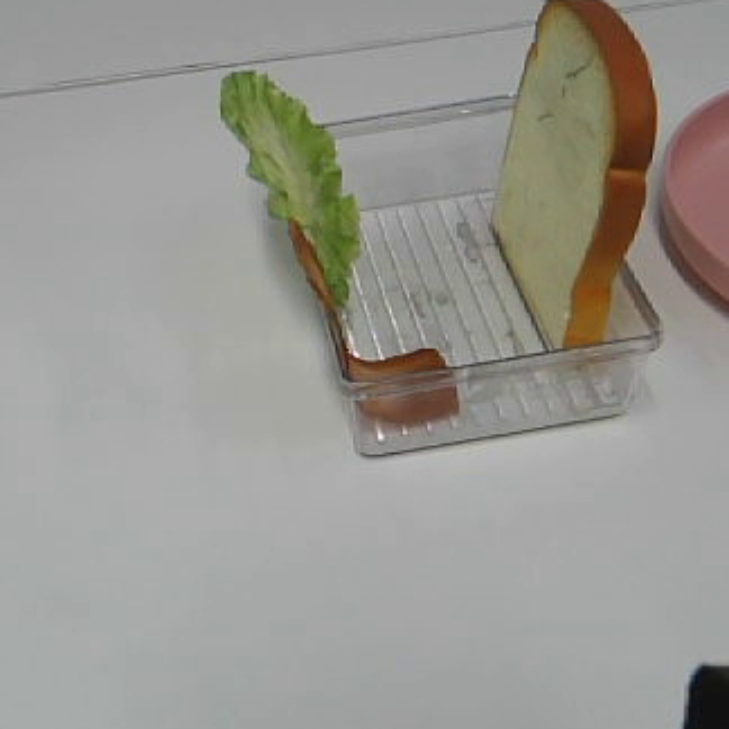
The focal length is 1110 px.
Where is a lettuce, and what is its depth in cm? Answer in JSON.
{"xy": [293, 151], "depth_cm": 51.9}
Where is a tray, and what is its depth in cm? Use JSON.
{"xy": [433, 286], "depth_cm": 55.0}
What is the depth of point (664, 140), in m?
0.619
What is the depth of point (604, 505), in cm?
45.4
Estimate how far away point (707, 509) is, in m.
0.449
